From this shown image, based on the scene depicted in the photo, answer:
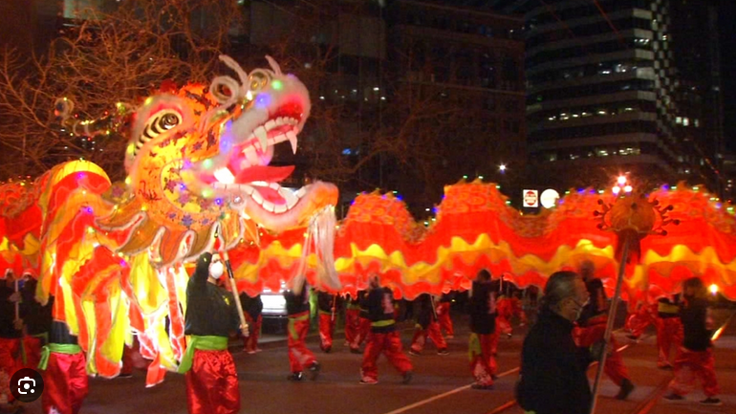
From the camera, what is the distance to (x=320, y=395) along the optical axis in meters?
10.7

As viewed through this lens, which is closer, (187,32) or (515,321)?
(187,32)

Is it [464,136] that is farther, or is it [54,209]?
[464,136]

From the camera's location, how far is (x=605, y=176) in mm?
53668

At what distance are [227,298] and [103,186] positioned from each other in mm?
1924

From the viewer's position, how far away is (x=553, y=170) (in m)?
45.7

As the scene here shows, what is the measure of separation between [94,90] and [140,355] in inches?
286

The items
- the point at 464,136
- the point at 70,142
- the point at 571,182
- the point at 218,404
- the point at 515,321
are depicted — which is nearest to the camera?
the point at 218,404

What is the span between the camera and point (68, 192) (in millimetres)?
7804

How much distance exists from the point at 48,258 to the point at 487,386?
6.12 metres

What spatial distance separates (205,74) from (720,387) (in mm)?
11684

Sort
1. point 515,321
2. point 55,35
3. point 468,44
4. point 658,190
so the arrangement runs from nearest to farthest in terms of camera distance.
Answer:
point 658,190, point 55,35, point 515,321, point 468,44

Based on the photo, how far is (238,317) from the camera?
734 centimetres

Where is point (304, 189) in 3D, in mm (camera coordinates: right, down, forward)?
(-643, -174, 7927)

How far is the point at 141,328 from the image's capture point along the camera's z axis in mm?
8144

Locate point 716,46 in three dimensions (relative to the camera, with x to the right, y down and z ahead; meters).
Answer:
(31.48, -14.51, 70.77)

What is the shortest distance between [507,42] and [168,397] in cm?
5821

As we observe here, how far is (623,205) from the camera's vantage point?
7.29 metres

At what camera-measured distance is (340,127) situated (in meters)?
23.5

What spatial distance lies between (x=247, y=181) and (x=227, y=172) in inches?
8.1

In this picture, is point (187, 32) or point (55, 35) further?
point (55, 35)

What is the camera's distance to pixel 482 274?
38.4ft

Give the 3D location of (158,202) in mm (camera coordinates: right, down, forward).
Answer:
(-2085, -47, 7792)
